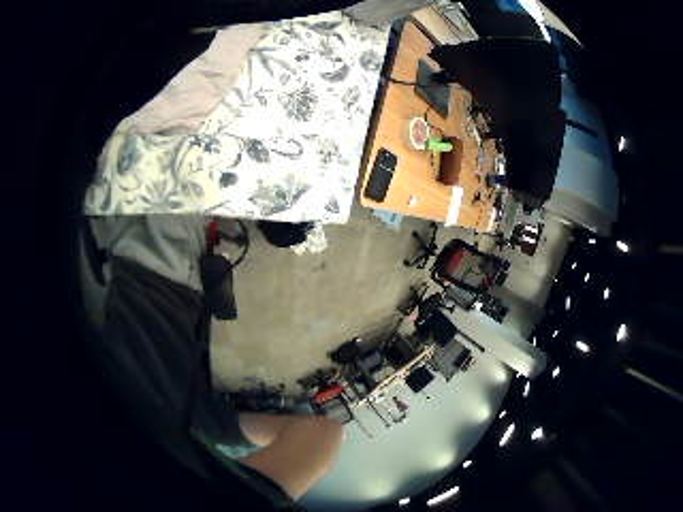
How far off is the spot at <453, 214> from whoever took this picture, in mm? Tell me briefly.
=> Around 813 mm.
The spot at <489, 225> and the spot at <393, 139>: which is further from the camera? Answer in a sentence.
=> My answer is the spot at <489, 225>.
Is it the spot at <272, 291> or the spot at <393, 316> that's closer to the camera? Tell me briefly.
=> The spot at <272, 291>, by the look of it.
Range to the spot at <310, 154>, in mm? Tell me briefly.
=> Roughly 305 mm from the viewpoint.
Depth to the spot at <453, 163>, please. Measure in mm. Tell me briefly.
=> About 544 mm from the camera.
